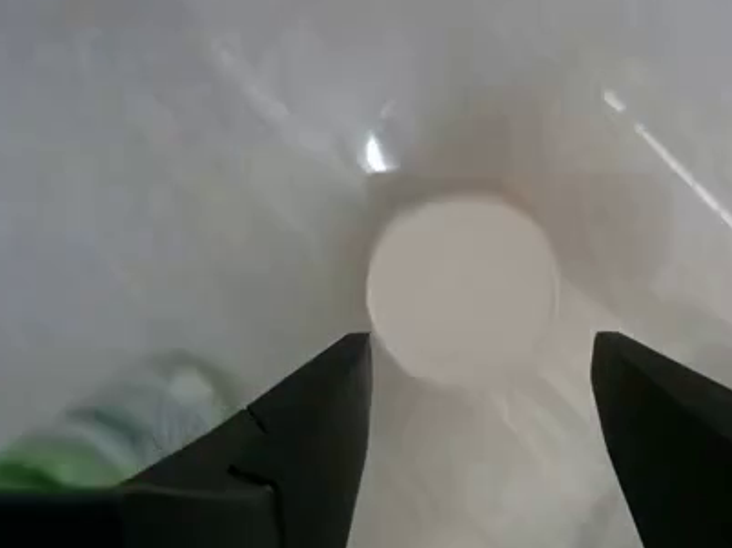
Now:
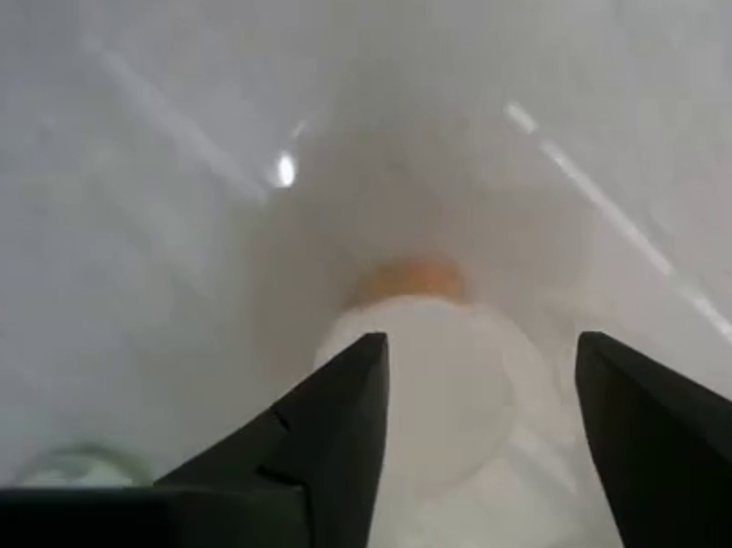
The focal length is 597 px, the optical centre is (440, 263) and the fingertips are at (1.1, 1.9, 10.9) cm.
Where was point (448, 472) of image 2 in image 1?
[495, 382]
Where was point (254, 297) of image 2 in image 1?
[339, 252]
